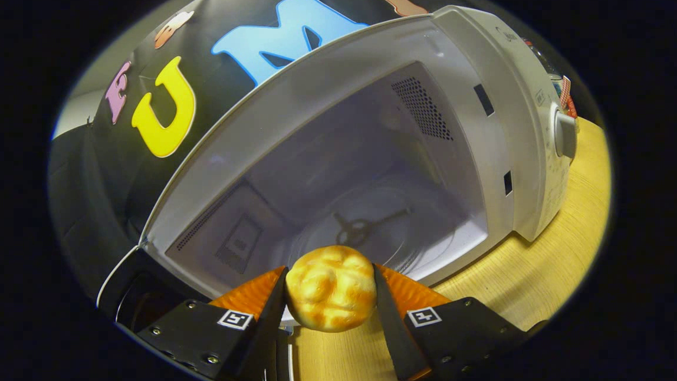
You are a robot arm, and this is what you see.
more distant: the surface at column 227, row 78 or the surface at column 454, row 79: The surface at column 227, row 78
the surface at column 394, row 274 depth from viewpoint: 0.117 m
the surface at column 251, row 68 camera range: 0.337 m
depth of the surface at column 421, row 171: 0.249 m
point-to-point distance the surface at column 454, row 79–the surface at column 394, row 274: 0.146 m
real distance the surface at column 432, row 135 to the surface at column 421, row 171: 0.109 m
